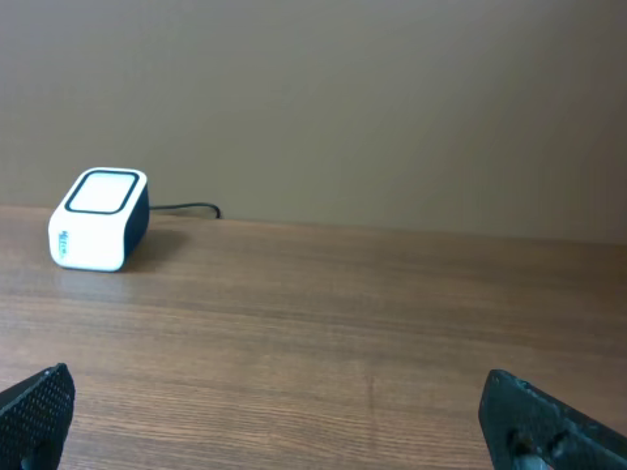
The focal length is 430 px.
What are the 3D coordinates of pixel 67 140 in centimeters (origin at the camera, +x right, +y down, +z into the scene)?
(-35.8, -13.8, 58.5)

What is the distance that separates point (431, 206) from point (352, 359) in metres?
0.332

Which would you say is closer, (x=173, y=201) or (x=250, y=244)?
(x=250, y=244)

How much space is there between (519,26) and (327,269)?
381 millimetres

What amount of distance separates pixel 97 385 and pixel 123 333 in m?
0.066

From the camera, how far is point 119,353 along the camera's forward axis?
357 mm

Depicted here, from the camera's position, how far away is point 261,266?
1.691 ft

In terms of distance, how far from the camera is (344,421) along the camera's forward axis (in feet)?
1.048

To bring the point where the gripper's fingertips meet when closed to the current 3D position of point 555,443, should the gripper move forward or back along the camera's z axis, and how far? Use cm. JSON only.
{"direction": "back", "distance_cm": 2.0}

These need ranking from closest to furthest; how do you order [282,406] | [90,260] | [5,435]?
1. [5,435]
2. [282,406]
3. [90,260]

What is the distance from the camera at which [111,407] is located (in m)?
0.305

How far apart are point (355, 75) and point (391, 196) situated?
0.180 meters

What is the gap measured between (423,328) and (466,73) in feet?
1.106

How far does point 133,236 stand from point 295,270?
20.0 cm

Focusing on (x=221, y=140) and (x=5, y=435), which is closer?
(x=5, y=435)

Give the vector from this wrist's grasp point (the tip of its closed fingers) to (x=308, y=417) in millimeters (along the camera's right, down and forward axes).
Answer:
(5, 103, 225)

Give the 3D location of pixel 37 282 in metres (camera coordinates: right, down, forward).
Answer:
(-0.306, 0.053, 0.442)

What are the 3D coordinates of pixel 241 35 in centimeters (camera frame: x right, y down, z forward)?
(-9.3, -25.4, 53.2)

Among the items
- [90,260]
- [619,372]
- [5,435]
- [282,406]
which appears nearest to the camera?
[5,435]

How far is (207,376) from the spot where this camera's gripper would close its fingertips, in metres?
0.275

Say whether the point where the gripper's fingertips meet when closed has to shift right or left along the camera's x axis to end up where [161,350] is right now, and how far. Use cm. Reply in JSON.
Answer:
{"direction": "left", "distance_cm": 12.7}

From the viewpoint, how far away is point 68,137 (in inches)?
22.96

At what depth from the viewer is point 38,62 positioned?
0.537 m

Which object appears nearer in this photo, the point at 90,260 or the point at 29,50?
the point at 90,260

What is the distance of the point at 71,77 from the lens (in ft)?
1.796

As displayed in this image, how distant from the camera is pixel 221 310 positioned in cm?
43.0

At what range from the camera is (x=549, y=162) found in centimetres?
61.6
